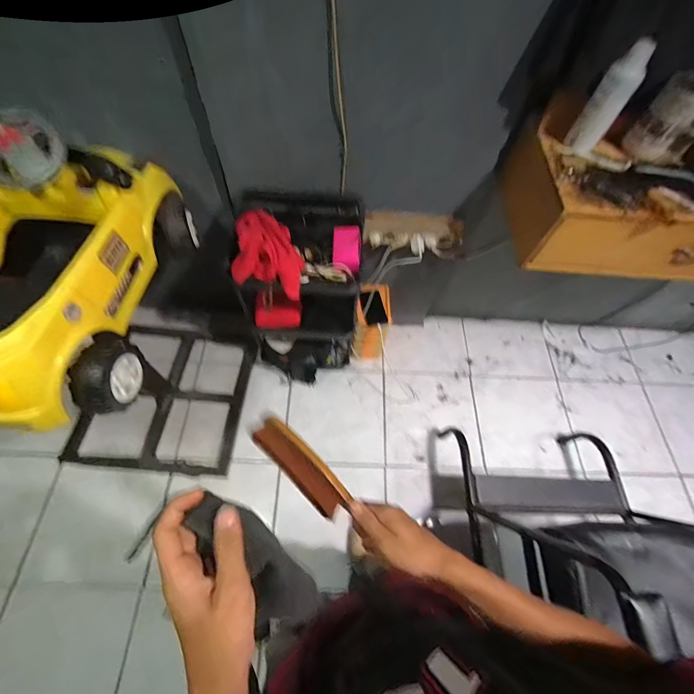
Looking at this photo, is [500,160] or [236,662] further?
[500,160]

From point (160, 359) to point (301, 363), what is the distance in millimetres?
611

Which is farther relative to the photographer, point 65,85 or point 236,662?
point 65,85

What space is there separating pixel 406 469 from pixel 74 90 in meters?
1.477

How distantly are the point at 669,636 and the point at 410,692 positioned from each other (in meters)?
0.475

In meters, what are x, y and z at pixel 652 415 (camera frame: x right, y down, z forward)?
(1.277, 0.286, 1.411)

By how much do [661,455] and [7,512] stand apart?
2461 millimetres

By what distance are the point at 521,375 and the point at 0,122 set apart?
1761 mm

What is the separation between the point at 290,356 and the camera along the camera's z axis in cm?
136.6

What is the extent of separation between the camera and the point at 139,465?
1.214 m

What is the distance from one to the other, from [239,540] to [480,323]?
1498 millimetres

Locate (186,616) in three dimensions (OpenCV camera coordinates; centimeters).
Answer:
(-11.1, 18.7, 23.4)

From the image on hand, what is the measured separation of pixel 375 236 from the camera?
3.354 feet

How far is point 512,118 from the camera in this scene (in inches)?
31.21

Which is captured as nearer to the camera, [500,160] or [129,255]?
[129,255]

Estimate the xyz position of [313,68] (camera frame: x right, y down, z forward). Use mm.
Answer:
(-72, -607, 736)

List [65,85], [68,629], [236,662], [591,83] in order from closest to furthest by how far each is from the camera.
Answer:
[236,662], [591,83], [65,85], [68,629]

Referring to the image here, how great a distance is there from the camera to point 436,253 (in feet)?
3.428

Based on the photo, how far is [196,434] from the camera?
4.344 feet

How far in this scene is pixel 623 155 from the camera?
2.439ft

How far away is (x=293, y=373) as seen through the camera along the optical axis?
1385 mm

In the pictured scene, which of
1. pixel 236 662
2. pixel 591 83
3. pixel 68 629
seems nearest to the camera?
pixel 236 662

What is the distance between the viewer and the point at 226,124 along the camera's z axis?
2.672ft
